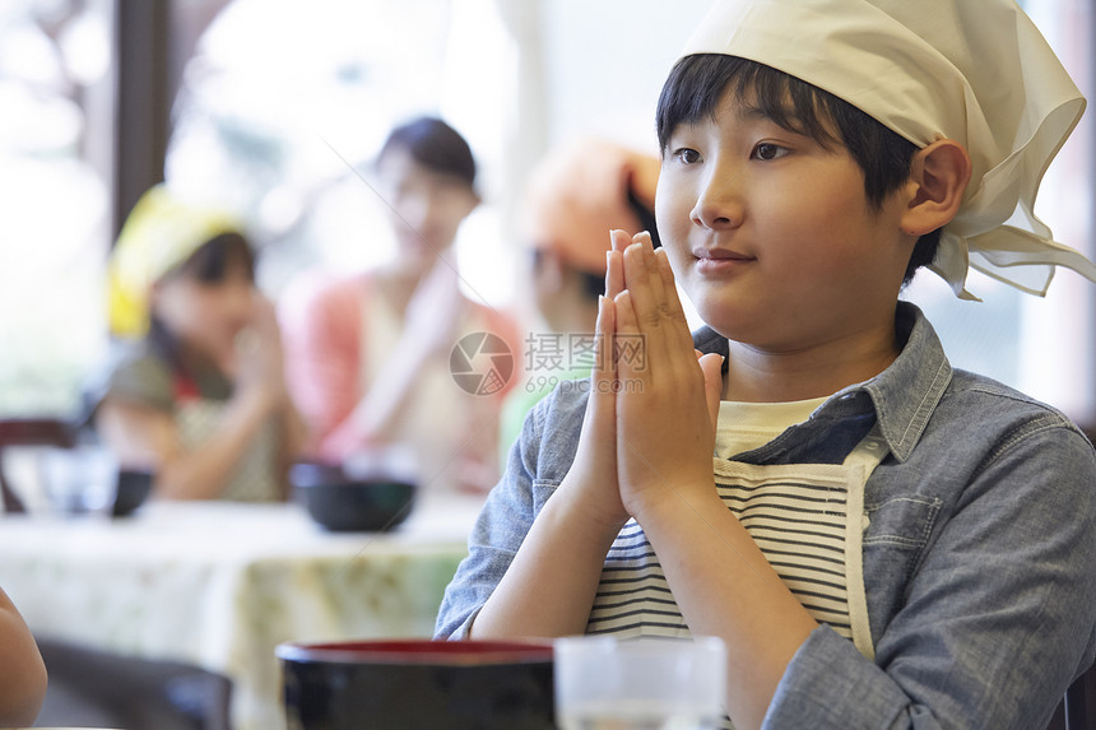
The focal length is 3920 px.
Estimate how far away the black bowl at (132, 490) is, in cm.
391.1
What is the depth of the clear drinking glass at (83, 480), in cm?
396.4
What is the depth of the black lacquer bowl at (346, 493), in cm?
338.5
